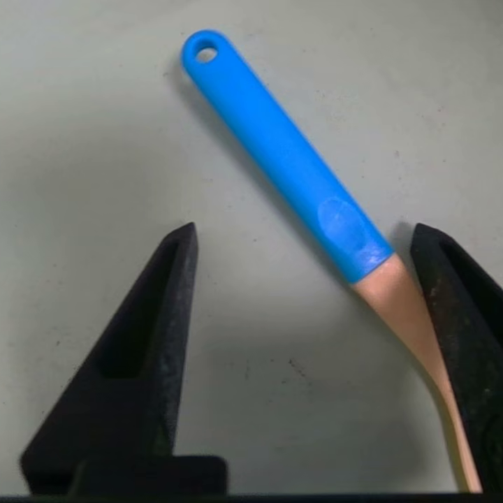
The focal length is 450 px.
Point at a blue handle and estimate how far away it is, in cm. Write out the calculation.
Pixel: (354, 243)
Edges: (192, 35), (373, 269)
Apparent size = sqrt((373 - 192)^2 + (269 - 35)^2) = 296 px
Actual size: about 8.1 cm
Depth = focal length * actual size / apparent size = 450 * 8.1 / 296 = 12.3 cm
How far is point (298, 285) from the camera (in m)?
0.129
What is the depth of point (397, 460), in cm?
12.5
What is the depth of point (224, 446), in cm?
12.8
